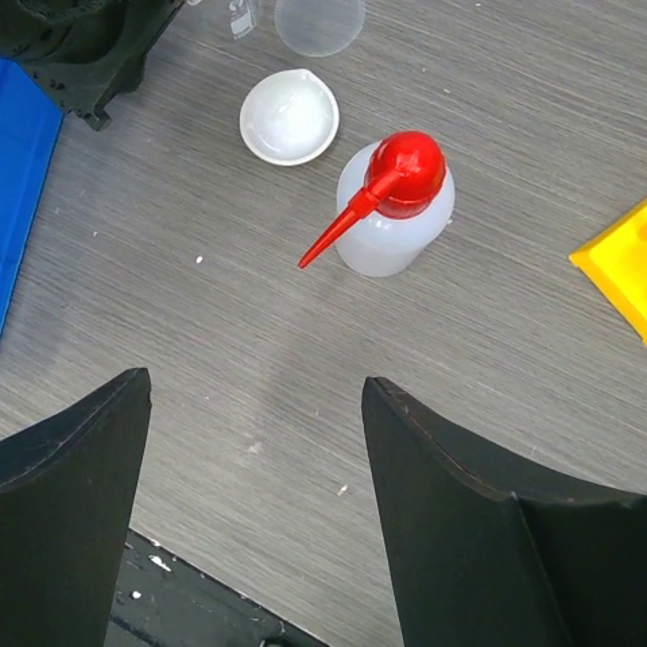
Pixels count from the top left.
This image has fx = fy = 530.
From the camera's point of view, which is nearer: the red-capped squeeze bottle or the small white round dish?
red-capped squeeze bottle
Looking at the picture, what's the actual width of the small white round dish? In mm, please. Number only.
65
